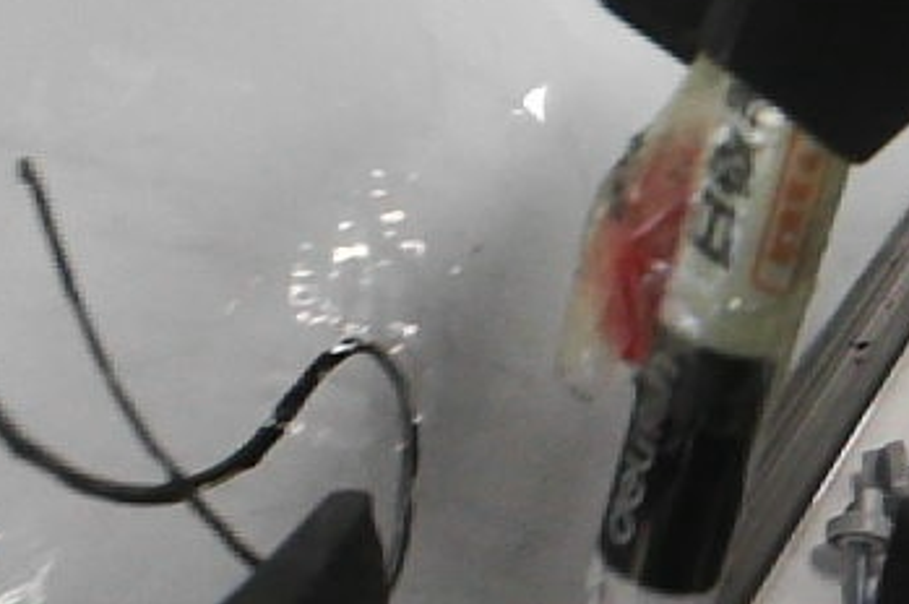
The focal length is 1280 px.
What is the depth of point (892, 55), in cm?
11.6
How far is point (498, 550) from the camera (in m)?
0.216
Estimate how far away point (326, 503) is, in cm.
10.5
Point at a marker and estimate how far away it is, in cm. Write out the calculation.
Pixel: (767, 196)
Edges: (631, 425), (746, 460)
Span in the image = √((746 - 631)² + (460 - 425)²) = 120 px
Actual span ≈ 1.2 cm
Distance from the camera = focal length · actual span / span in the image = 1280 · 1.2 / 120 = 12.8 cm
